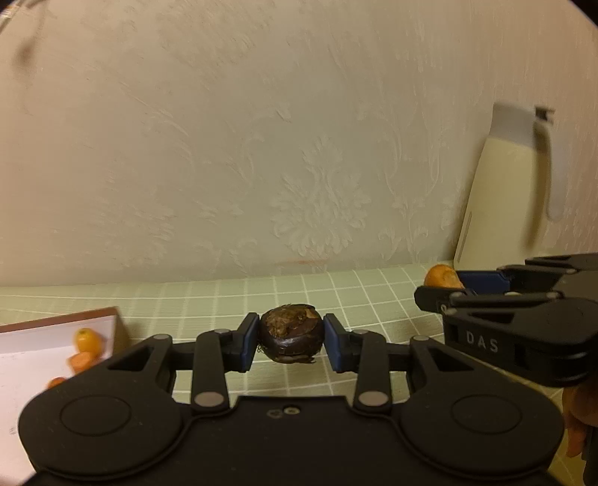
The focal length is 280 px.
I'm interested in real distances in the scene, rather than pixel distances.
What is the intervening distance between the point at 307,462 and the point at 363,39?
15.40 inches

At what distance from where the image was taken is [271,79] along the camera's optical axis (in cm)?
28.5

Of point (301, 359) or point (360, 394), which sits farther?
point (301, 359)

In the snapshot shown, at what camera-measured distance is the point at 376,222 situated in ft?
1.294

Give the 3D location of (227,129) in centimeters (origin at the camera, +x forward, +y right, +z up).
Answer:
(30.8, -8.0, 14.9)

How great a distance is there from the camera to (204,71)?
0.268 m

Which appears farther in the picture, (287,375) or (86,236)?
(86,236)

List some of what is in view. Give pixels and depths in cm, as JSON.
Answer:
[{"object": "green checked table", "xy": [224, 295], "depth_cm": 34.4}, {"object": "wall", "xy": [262, 150], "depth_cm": 32.6}]

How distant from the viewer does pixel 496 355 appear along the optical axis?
0.091 m

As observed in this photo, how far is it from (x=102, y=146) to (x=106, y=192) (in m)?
0.065

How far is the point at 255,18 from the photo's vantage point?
0.242m

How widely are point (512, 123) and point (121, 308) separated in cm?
55.7

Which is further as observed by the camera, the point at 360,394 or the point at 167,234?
the point at 167,234

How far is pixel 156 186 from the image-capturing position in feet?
1.070

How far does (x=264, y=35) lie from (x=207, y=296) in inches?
13.15

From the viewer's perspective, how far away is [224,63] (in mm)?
267

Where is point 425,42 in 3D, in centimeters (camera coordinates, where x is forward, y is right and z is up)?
(27.0, 18.0, 28.9)

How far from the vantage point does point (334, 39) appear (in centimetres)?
26.6
